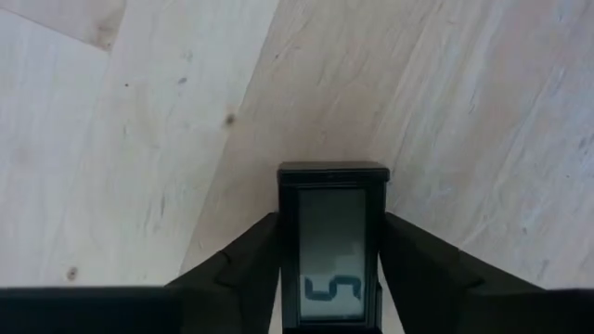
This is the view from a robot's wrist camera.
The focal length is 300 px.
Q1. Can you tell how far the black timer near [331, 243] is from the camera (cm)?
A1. 9.2

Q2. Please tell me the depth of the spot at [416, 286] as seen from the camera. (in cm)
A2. 7.6

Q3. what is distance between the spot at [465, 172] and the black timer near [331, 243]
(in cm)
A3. 4.9

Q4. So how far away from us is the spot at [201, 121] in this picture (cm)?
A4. 9.3

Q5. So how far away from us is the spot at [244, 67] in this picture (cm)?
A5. 9.0

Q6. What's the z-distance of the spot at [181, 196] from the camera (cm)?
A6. 9.7

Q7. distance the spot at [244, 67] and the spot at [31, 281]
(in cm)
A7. 10.4

